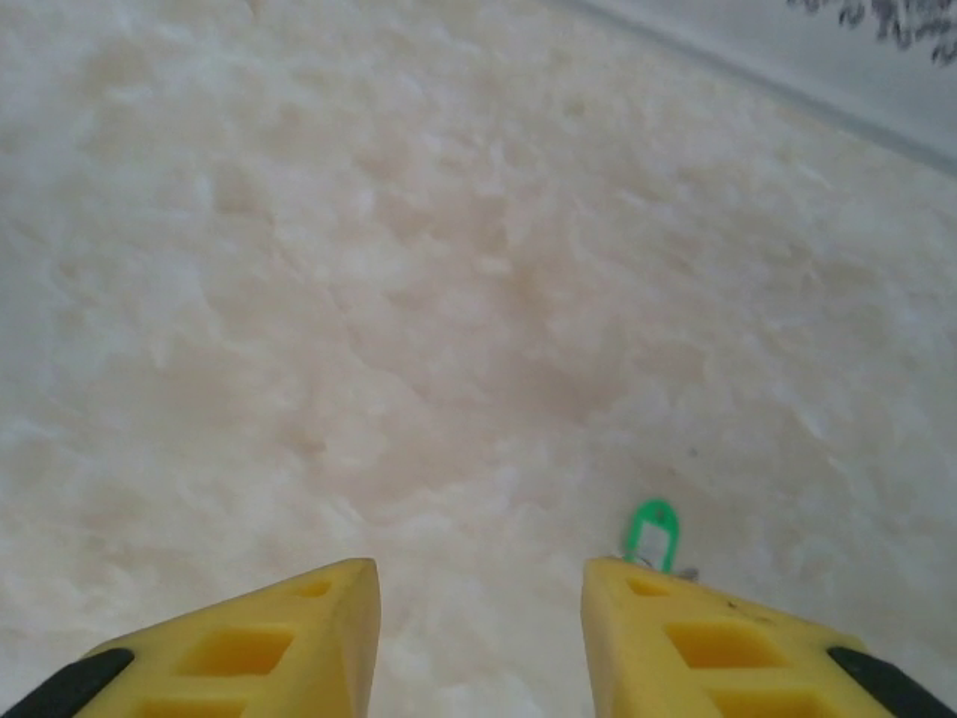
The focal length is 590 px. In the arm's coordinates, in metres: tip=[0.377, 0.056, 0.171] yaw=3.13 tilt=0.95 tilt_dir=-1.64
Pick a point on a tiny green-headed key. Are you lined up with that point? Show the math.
Tiny green-headed key: pixel (654, 533)
Where the gripper would land if it went straight down: (447, 642)
Error right in the image ~ 0.088 m
Error up in the image ~ 0.042 m
Image right, in the arm's axes = (cos(yaw), sin(yaw)) = (cos(3.13), sin(3.13)) = (-1.000, 0.012)
Image up, in the arm's axes = (-sin(yaw), cos(yaw)) = (-0.012, -1.000)
Move = error right * image right + error up * image up = 0.088 * (-1.000, 0.012) + 0.042 * (-0.012, -1.000) = (-0.089, -0.041) m
Target = tip + move = (0.377, 0.056) + (-0.089, -0.041) = (0.288, 0.015) m
Distance to move = sqrt((-0.089)**2 + (-0.041)**2) = 0.098 m
Lined up (within 0.02 m)? 0.098 >= 0.02, so no
